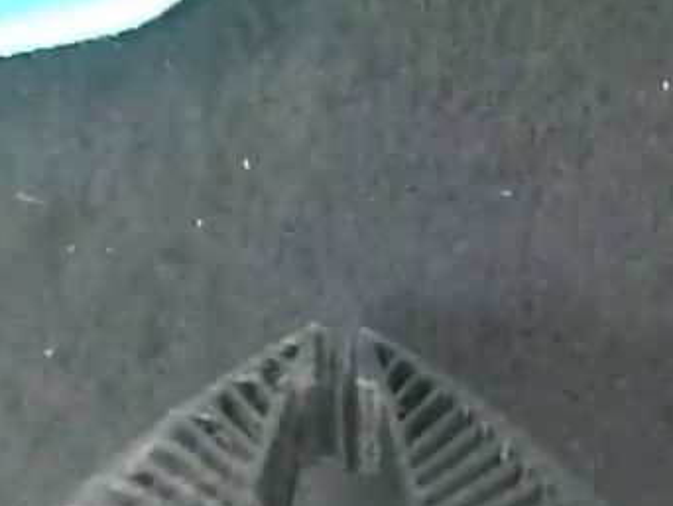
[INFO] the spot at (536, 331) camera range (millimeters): 140
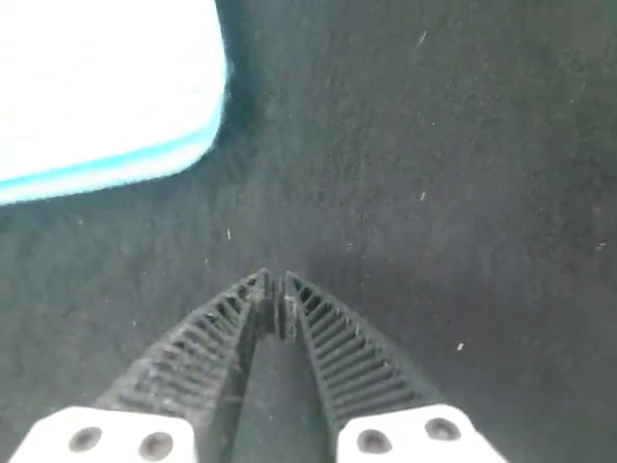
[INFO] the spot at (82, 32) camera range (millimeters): 153
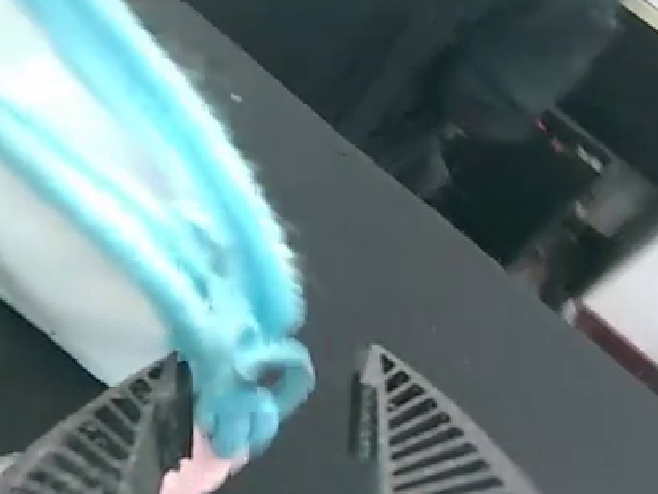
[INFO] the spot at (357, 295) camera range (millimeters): 389
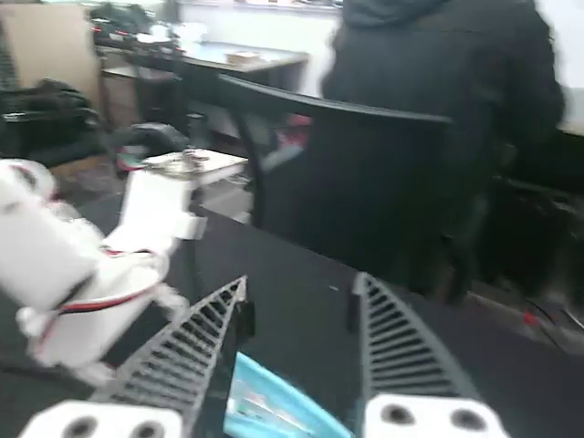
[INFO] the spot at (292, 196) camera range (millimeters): 803
